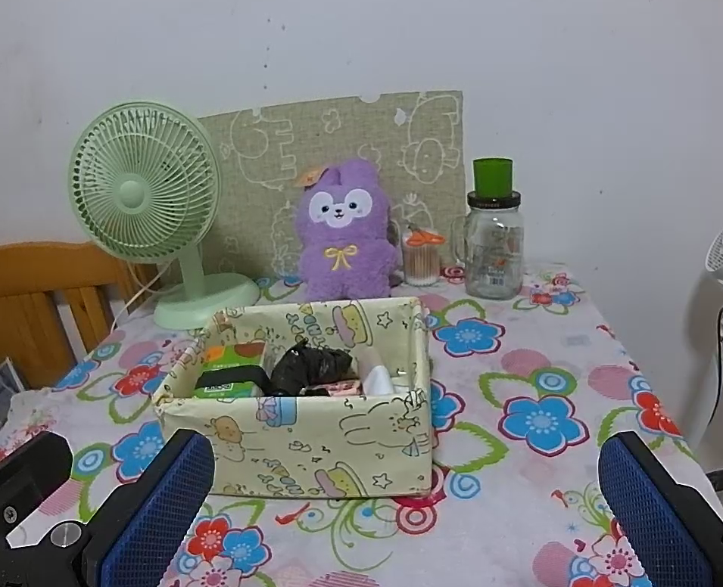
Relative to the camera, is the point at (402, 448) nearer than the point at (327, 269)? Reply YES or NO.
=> YES
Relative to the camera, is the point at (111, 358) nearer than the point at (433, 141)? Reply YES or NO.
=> YES
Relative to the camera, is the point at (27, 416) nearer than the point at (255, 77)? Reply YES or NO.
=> YES
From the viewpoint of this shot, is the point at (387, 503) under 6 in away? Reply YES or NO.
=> NO
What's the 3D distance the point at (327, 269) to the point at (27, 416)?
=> roughly 17.9 in
